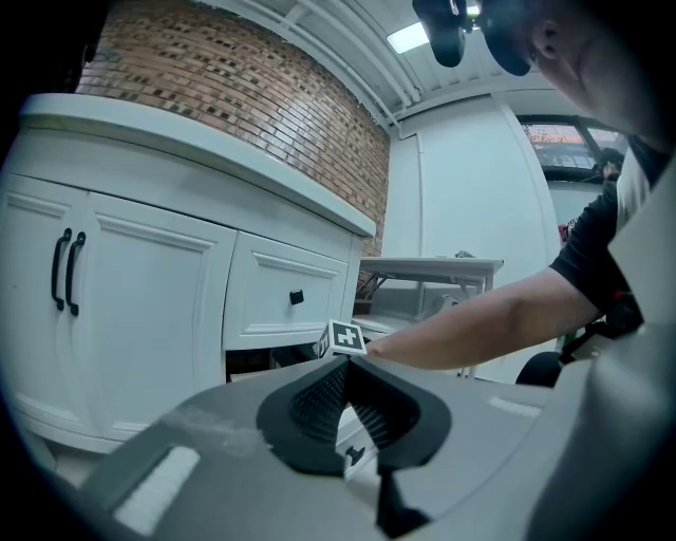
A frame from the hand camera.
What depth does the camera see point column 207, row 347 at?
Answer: 23 centimeters
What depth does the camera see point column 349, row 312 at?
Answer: 46 centimeters
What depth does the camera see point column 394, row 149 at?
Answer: 132 centimeters
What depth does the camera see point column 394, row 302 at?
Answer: 110 centimeters
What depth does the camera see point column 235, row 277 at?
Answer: 26 centimeters
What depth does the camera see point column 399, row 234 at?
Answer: 118 centimeters
